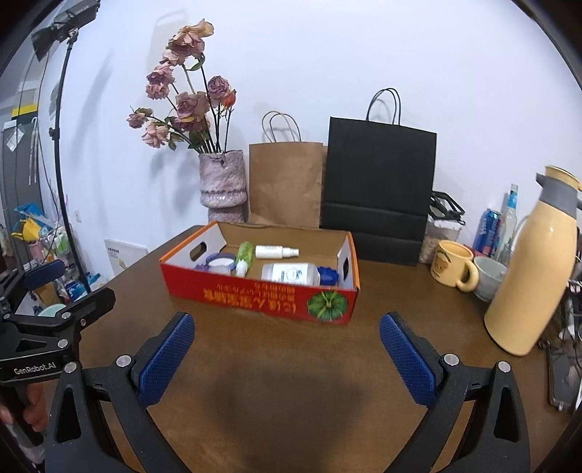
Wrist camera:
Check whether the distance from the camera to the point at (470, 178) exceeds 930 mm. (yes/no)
no

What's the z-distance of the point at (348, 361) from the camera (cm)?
roughly 25.3 cm

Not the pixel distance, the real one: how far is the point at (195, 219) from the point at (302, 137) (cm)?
roughly 44.7 cm

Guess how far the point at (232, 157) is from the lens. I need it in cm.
roughly 51.1 cm

